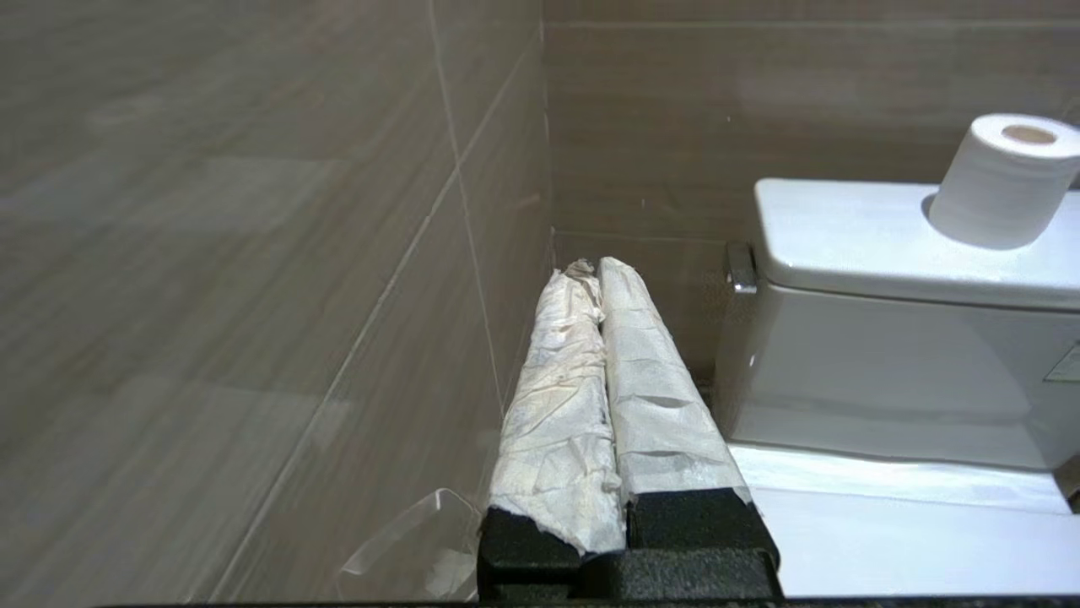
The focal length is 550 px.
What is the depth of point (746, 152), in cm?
73.7
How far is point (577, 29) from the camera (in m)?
0.67
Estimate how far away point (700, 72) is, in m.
0.68
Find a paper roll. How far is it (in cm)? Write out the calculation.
Location: (1004, 177)
Edge pixels: (974, 246), (1042, 117)
Size in the image = sqrt((1042 - 974)^2 + (246 - 117)^2) = 146 px
True size ≈ 13.4 cm
Distance from the camera = focal length * true size / size in the image = 550 * 13.4 / 146 = 50.5 cm
